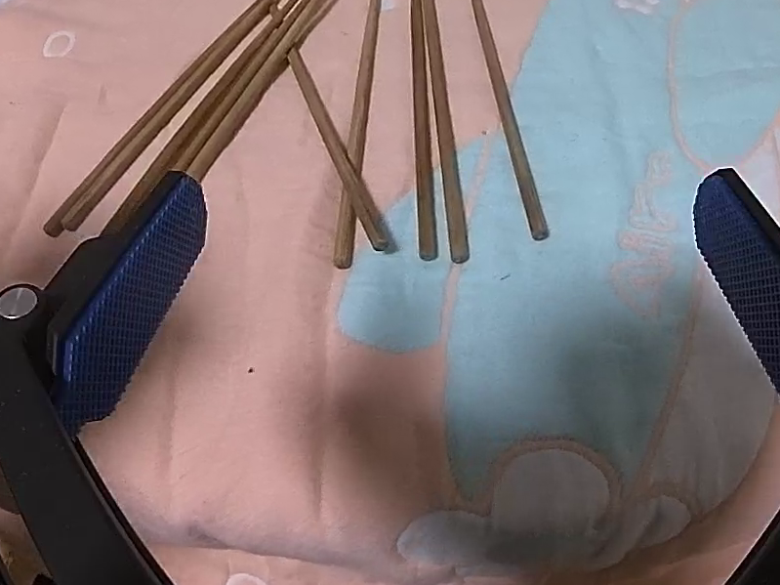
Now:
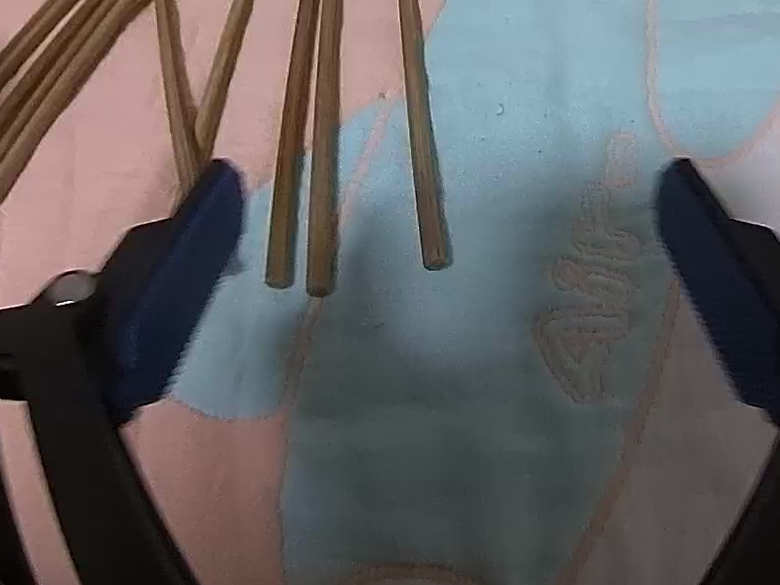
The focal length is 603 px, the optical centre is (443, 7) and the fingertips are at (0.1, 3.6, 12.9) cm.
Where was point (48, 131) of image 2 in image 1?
[215, 162]
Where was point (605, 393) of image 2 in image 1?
[663, 313]
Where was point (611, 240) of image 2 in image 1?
[655, 220]
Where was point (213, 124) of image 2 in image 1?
[360, 153]
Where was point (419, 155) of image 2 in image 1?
[520, 168]
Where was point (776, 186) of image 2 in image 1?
[768, 182]
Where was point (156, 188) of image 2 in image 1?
[323, 198]
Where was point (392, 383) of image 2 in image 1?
[518, 316]
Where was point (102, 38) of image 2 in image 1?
[251, 95]
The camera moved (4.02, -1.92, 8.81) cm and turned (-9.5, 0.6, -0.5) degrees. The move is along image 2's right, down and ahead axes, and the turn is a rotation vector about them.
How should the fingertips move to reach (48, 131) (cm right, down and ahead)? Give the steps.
Match in image 1: (215, 162)
Lens distortion: too large to triangulate
Estimated depth ~ 20.1 cm
Right of the camera ~ -15.9 cm
Down from the camera ~ 5.0 cm
Offset = (right, down, depth) - fingertips = (-15.9, 5.0, 20.1) - (0.1, 3.6, 12.9) = (-16.0, 1.4, 7.2) cm
Between the fingers? no
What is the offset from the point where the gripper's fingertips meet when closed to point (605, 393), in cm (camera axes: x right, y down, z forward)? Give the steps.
Match in image 1: (663, 313)
Lens distortion: noticeable, but triangulation still works here
Corrected for the turn = (663, 313) rotated by (9.5, -0.6, 0.5) degrees = (640, 197)
Parallax in y = 197 - 393 = -196 px
Pixels from centre = 197 - 7 = 190 px
Depth = (focal length * move down - pixels from centre * move ahead) / parallax = (603 * (-1.92) - 190 * 8.81) / (-196) = (-1157.76 - 1673.9) / (-196) = -2831.66 / (-196) = 14.4 cm
Right of the camera ~ 4.7 cm
Down from the camera ~ 11.2 cm
Offset = (right, down, depth) - fingertips = (4.7, 11.2, 14.4) - (0.1, 3.6, 12.9) = (4.6, 7.6, 1.5) cm
Between the fingers? no
